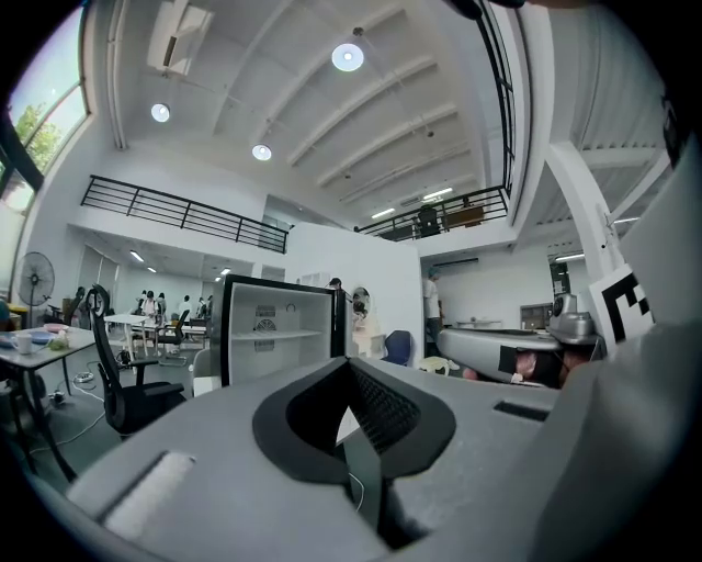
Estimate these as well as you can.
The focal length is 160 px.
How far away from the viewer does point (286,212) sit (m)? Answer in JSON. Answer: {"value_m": 5.256}
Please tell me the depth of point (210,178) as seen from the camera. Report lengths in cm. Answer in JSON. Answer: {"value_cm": 315.4}
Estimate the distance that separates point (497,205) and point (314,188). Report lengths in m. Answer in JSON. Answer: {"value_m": 5.759}
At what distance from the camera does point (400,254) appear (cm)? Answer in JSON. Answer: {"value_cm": 249.2}
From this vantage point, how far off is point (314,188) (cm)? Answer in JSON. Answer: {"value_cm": 569.6}
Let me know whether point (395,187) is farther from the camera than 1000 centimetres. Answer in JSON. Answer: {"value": false}
